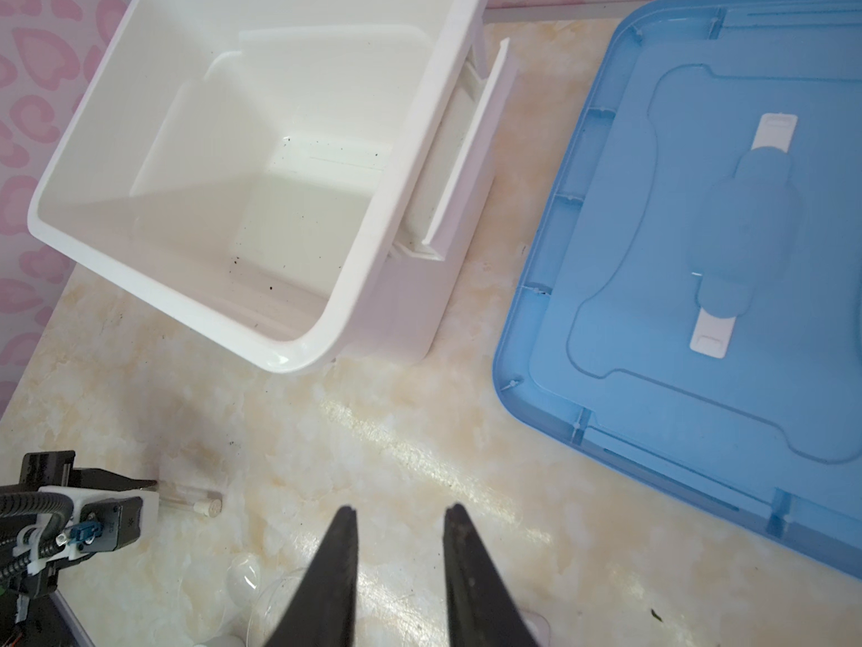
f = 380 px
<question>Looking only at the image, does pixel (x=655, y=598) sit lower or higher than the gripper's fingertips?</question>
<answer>Lower.</answer>
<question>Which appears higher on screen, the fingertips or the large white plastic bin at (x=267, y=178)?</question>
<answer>The large white plastic bin at (x=267, y=178).</answer>
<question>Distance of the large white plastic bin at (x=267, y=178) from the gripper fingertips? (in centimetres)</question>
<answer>Around 43.5 centimetres.</answer>
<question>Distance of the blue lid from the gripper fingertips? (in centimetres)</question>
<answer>Around 30.9 centimetres.</answer>
